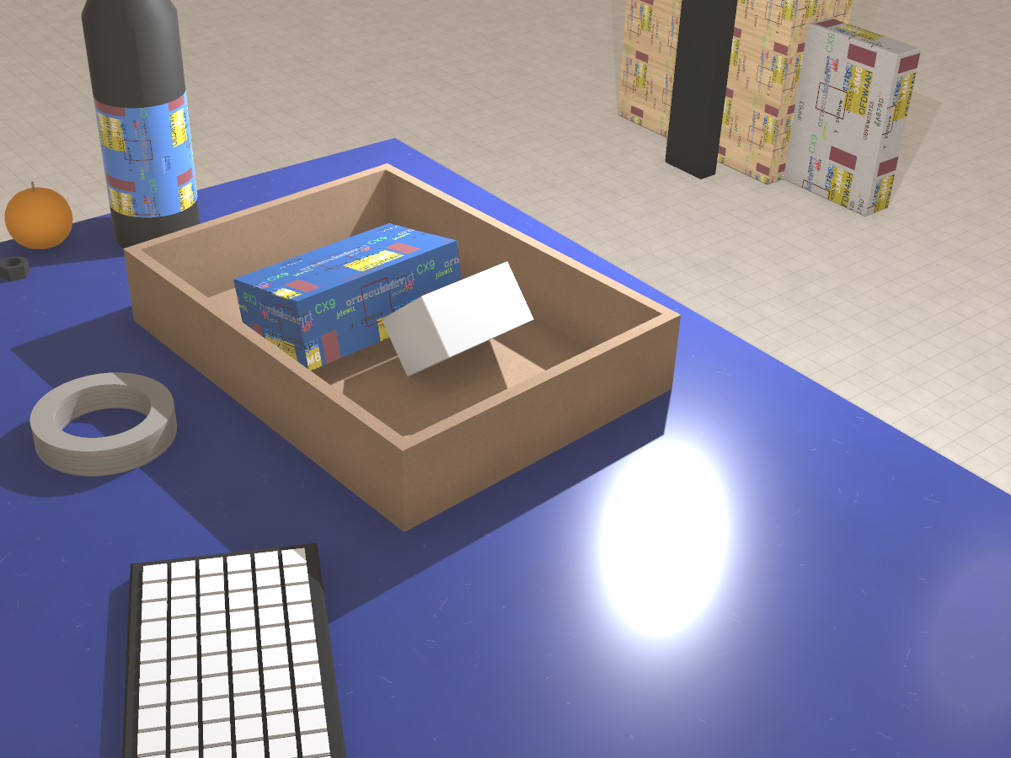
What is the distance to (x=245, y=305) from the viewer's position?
1146 millimetres

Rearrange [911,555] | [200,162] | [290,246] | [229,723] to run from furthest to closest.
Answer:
[200,162]
[290,246]
[911,555]
[229,723]

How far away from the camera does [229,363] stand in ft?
3.57

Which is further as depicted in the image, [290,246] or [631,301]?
[290,246]

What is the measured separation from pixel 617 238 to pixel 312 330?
2044 mm

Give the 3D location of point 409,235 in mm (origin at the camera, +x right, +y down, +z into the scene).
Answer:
(-89, -133, 1205)

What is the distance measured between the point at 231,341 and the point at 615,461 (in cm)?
33.0

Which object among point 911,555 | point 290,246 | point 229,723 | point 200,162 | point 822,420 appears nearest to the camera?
point 229,723

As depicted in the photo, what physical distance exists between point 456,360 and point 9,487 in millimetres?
388

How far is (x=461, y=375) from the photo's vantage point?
3.744 ft

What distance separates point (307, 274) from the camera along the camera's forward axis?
44.66 inches

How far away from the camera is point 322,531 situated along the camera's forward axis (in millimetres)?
964

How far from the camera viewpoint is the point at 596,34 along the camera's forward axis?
14.168 feet

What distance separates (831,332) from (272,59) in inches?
82.89

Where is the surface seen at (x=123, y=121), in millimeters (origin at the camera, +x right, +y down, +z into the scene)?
(-365, -246, 1242)

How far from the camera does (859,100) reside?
3.11 metres

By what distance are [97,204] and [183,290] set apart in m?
2.19

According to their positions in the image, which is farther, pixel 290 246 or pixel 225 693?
pixel 290 246

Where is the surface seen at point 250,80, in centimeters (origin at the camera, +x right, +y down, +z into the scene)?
(-75.8, -88.9, 386.8)

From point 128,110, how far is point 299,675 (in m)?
0.65

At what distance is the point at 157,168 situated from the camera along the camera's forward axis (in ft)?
4.18

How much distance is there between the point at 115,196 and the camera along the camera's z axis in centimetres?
129.7

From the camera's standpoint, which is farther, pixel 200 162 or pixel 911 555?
pixel 200 162
